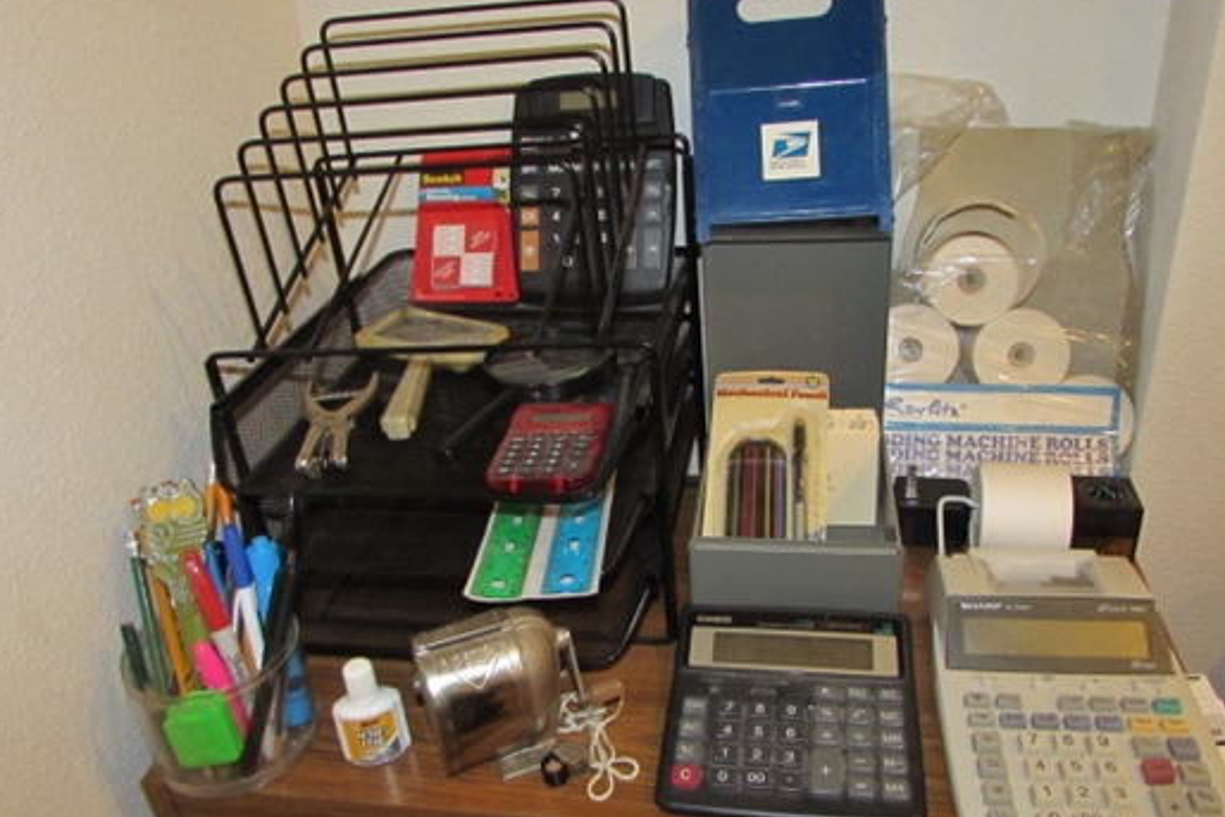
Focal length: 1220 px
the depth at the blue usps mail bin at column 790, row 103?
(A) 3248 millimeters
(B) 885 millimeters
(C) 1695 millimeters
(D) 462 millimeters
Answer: (B)
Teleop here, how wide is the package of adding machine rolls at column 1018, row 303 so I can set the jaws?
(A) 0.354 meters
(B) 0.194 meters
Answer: (B)
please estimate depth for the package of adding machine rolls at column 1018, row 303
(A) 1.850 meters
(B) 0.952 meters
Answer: (B)
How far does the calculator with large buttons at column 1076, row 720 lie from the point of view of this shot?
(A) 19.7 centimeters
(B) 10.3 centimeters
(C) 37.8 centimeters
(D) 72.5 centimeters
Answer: (D)
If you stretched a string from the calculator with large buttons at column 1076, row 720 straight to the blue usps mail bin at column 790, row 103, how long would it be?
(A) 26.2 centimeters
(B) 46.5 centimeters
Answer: (B)
